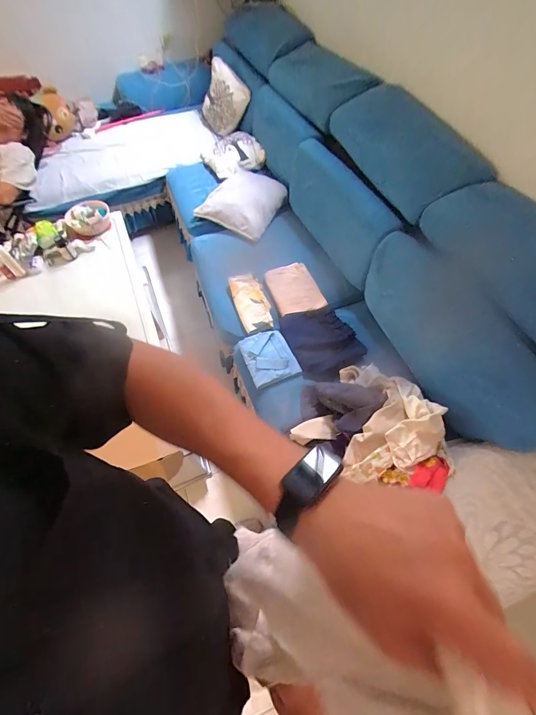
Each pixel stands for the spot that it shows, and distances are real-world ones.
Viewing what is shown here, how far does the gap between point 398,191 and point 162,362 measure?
52.16 inches

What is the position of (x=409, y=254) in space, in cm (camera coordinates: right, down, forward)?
(55.7, -40.4, 128.7)

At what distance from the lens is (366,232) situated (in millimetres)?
1410

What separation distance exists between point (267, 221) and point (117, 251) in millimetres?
802

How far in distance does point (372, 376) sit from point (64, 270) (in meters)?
1.556

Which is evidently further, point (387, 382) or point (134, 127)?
point (134, 127)

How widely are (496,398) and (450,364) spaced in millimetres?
190

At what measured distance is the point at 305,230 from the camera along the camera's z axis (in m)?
1.682

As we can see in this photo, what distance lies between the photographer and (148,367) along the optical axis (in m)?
0.323

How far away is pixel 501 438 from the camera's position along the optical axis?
102.1cm

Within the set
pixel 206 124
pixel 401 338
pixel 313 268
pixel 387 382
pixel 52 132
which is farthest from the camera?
pixel 206 124

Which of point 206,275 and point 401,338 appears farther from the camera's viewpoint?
point 206,275

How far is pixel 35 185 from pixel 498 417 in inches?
95.79

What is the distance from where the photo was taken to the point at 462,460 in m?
0.953

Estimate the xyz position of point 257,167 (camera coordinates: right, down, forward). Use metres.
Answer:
(-0.067, -1.227, 2.115)

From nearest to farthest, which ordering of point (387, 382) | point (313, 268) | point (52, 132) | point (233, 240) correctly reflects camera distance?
point (387, 382) < point (313, 268) < point (233, 240) < point (52, 132)

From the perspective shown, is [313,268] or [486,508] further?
[313,268]

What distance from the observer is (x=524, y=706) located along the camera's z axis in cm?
15.3

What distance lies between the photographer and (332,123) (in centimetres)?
158.0

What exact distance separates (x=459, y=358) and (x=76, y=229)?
1.860 m

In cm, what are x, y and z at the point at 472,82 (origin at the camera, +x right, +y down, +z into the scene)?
(86.4, -115.9, 138.6)

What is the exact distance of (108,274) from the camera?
1.729m

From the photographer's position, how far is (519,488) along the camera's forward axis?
2.882 feet
